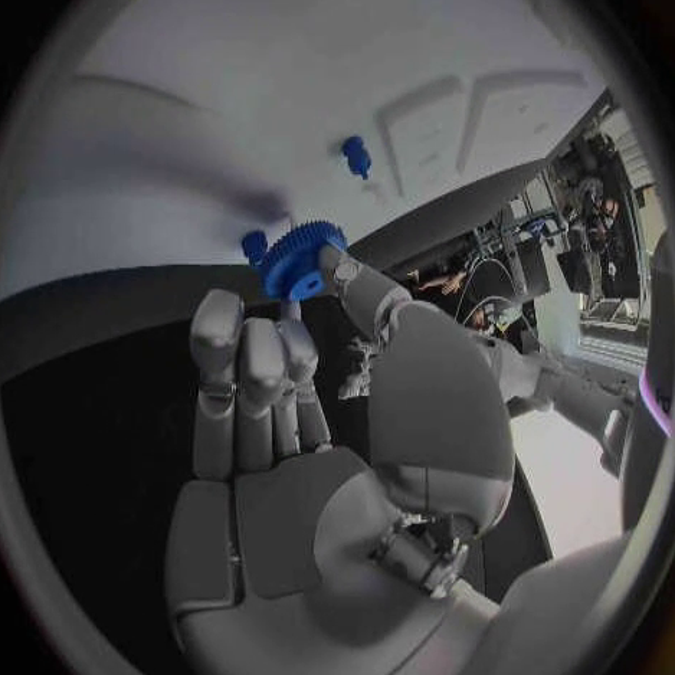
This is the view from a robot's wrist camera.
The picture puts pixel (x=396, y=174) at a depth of 13.8 centimetres.
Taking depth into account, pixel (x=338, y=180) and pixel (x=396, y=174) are 5.1 centimetres apart.
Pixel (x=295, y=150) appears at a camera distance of 8.8 centimetres.
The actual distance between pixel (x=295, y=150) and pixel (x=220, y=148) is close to 4.1 centimetres.
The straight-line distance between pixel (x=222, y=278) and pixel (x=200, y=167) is 15.3 centimetres.
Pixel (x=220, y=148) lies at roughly 6.4 centimetres from the camera.
